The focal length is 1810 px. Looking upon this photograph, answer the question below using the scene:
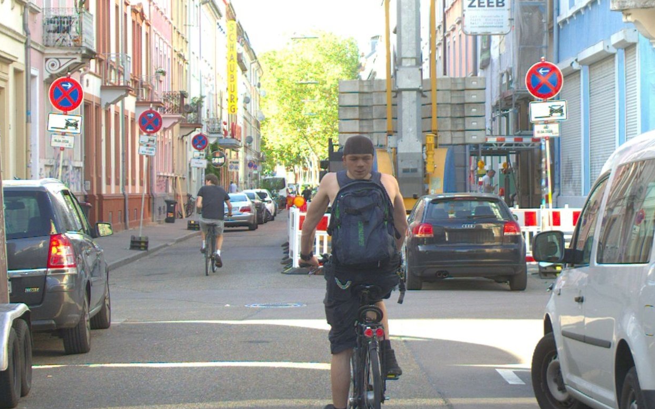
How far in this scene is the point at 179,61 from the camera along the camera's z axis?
76200mm

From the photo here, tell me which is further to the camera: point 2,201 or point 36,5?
point 36,5

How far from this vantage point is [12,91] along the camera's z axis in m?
37.1

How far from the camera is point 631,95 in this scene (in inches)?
1305

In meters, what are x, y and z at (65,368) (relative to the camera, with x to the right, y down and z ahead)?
(-2.20, 1.37, 15.26)

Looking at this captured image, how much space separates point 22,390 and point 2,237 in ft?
4.29

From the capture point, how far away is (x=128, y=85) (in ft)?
177

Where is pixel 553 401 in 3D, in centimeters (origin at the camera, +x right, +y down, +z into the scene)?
(145, 127, 1168)

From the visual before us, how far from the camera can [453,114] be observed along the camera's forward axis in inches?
1539

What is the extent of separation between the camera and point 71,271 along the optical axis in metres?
16.0

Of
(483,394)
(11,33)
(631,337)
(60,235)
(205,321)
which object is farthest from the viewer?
(11,33)

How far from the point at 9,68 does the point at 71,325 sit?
2049 cm

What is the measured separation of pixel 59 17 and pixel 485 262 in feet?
62.9

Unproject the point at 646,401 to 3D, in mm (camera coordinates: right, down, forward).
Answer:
(1586, 972, 9005)

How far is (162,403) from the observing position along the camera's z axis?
1259 cm

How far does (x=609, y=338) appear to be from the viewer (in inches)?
386

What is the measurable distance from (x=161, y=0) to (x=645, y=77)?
38.4 m

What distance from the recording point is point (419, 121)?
37.3 m

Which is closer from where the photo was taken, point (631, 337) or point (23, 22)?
point (631, 337)

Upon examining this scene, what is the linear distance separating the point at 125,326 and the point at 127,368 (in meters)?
4.02

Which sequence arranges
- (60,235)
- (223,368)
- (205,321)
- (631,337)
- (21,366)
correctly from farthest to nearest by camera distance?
1. (205,321)
2. (60,235)
3. (223,368)
4. (21,366)
5. (631,337)

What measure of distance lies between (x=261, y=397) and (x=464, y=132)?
26.9 metres

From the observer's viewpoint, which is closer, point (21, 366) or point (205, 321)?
point (21, 366)
